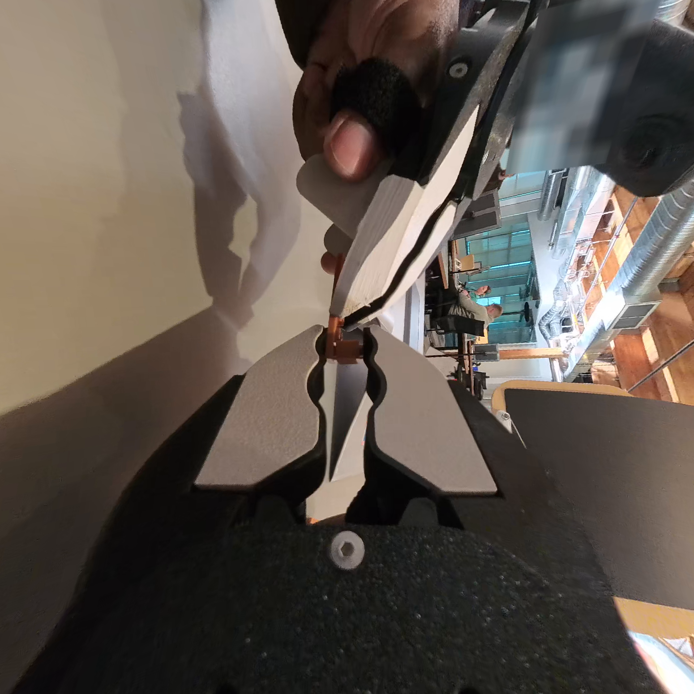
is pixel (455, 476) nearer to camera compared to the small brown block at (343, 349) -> Yes
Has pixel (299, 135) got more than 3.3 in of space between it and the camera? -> Yes
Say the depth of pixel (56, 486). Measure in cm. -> Roughly 9.3 cm from the viewpoint.
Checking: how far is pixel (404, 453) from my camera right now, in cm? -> It's 7.1 cm away.
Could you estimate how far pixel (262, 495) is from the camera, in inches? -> 2.5 in or so.
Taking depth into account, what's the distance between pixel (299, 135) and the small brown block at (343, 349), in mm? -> Around 123 mm, point to point.
